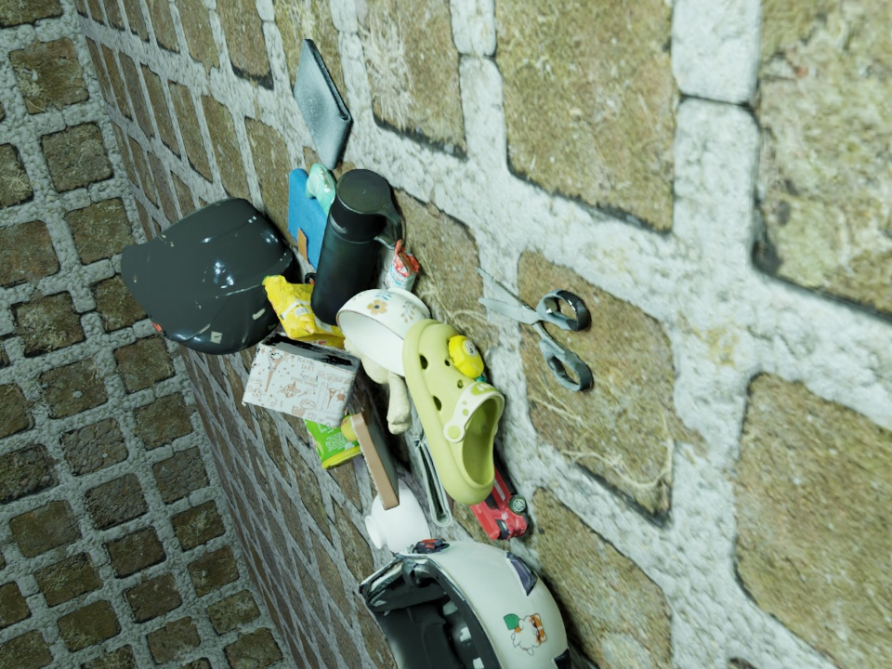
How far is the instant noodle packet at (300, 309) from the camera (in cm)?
113.5
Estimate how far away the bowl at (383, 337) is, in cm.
92.3
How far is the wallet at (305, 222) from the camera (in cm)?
113.2
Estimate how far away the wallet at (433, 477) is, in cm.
94.5
